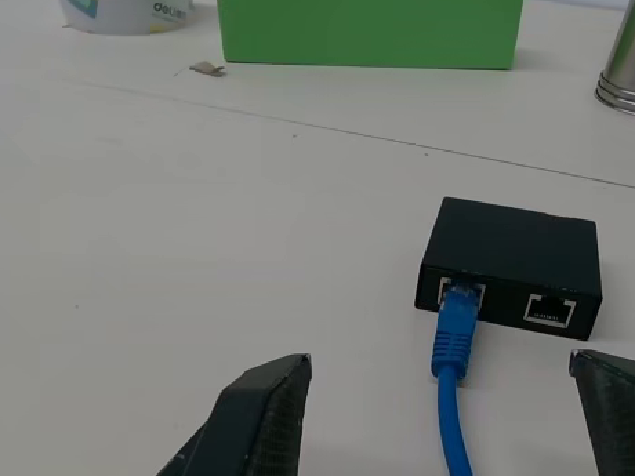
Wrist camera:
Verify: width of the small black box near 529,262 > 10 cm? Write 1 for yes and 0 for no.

0

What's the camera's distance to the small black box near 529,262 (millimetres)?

Around 174 mm.

